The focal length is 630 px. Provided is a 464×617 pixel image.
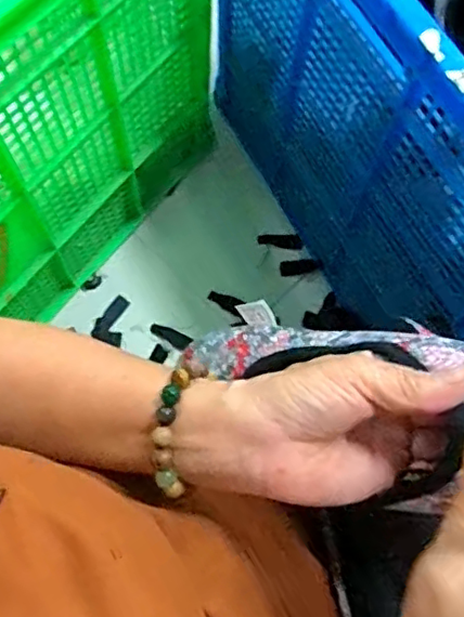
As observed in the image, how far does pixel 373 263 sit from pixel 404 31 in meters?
0.319

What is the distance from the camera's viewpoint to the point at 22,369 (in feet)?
1.099

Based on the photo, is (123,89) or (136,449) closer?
(136,449)

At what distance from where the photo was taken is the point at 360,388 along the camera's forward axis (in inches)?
10.98

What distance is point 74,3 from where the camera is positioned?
58.2 cm

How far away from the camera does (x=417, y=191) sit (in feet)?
2.185

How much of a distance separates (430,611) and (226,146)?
87.8 centimetres

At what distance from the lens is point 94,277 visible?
985mm

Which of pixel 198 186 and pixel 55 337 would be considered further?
pixel 198 186

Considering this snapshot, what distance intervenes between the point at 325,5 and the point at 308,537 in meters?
0.537

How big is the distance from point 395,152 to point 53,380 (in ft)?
1.554

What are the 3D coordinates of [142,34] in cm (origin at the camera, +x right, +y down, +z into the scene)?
(-10.4, -31.9, 71.0)

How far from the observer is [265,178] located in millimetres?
1015

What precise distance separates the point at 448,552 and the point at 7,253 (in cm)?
63.8

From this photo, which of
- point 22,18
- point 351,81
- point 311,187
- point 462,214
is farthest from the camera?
point 311,187

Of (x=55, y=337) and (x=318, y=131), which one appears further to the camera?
(x=318, y=131)

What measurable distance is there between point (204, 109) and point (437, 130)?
0.489 meters

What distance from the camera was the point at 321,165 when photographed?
84.5 cm

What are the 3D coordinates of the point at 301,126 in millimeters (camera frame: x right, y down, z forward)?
(94, -247, 835)

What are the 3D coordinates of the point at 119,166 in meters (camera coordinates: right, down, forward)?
(-0.155, -0.198, 0.855)

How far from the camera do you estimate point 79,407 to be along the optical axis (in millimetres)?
322

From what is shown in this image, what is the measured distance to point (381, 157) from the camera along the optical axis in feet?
2.264

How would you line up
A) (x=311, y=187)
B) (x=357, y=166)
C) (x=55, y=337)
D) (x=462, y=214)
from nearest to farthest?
(x=55, y=337) < (x=462, y=214) < (x=357, y=166) < (x=311, y=187)
